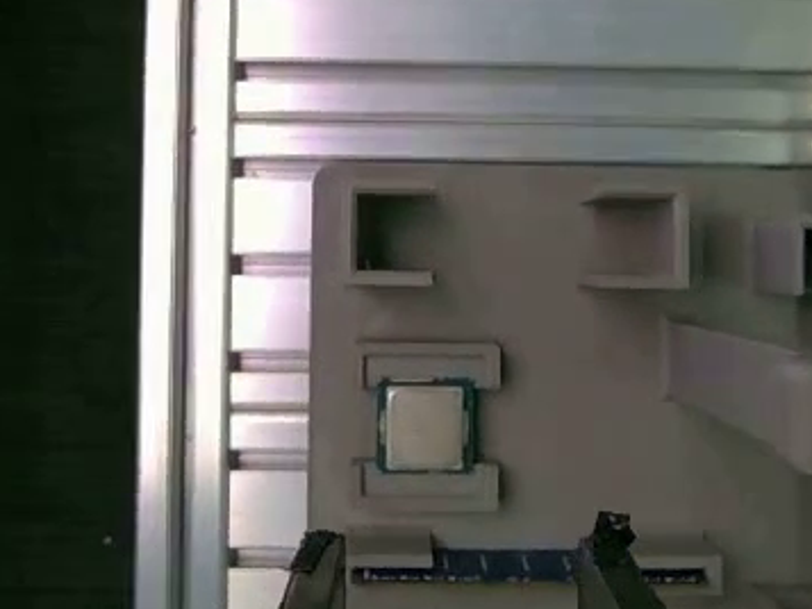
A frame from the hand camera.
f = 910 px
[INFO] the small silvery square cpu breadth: 1.5 in
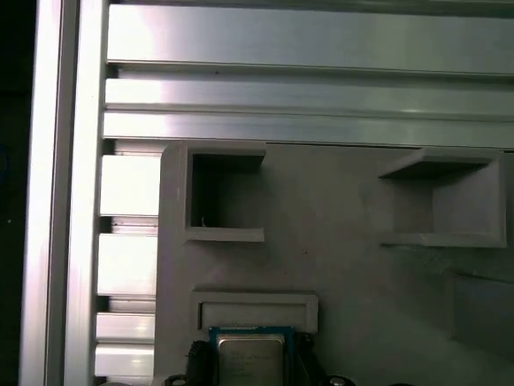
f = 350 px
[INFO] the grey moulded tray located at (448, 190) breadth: 1.8 in
